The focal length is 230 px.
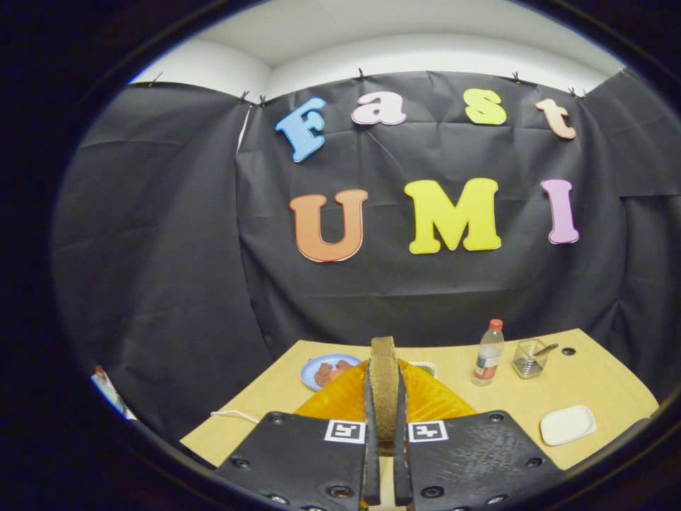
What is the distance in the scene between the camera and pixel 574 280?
572 mm

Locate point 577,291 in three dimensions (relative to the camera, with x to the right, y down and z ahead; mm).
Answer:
(1006, 179, 569)

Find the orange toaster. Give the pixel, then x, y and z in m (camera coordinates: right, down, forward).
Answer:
(428, 401), at (0.035, 0.076, 0.077)

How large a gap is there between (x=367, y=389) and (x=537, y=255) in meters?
0.924

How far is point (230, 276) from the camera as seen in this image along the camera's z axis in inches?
34.54

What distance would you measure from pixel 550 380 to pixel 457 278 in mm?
554

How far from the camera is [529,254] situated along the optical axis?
65.4cm

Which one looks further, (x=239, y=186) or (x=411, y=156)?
(x=239, y=186)

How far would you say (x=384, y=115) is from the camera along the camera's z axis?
76.6cm

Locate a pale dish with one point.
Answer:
[425, 367]

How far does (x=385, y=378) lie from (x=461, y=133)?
97.3cm

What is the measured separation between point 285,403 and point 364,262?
2.056 ft

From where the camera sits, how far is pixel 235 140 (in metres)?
0.862

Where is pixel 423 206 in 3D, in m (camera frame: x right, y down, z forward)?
(0.298, -0.211, 0.780)

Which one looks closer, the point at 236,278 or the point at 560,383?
the point at 560,383

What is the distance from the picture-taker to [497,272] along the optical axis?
71.4cm

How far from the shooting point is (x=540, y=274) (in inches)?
25.36

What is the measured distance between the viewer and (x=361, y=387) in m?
0.098
